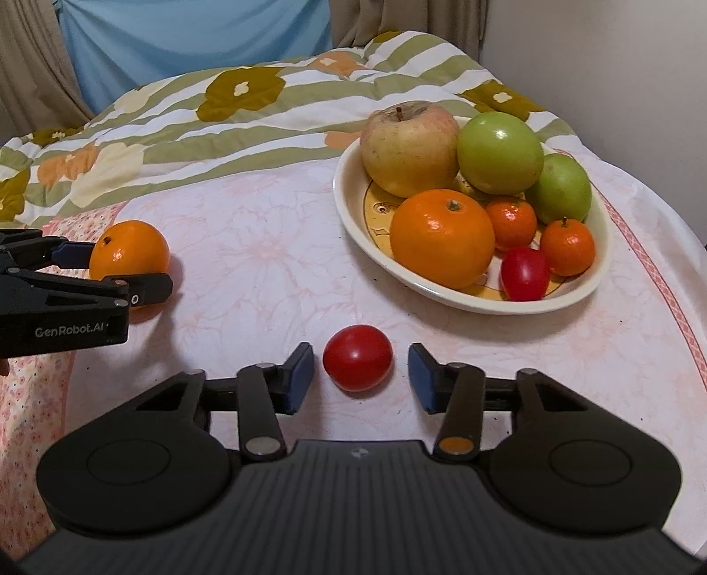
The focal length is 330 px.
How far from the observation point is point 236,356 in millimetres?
168

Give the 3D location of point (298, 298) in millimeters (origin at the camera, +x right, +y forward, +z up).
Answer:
(-34, 190, -15)

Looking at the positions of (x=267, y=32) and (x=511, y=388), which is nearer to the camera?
(x=511, y=388)

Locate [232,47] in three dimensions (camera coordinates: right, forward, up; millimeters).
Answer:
(-511, 1051, 922)

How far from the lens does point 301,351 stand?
12.8 centimetres

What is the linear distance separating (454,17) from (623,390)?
1432mm

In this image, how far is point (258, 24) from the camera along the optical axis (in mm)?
1014

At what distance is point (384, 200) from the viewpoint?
23.3 centimetres

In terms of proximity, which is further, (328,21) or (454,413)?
(328,21)

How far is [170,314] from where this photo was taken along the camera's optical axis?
18.5 cm

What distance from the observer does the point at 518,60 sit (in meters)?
0.920

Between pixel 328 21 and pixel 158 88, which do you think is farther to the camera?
pixel 328 21

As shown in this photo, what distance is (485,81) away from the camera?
77.5 centimetres

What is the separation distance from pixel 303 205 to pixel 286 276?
0.065 m

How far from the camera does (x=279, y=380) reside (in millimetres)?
99

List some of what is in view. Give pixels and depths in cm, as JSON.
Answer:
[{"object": "fruit bowl", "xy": [441, 291], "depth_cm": 14.9}, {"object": "tablecloth", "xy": [256, 274], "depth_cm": 20.2}]

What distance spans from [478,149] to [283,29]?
1.333 m

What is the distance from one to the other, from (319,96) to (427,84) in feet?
0.870
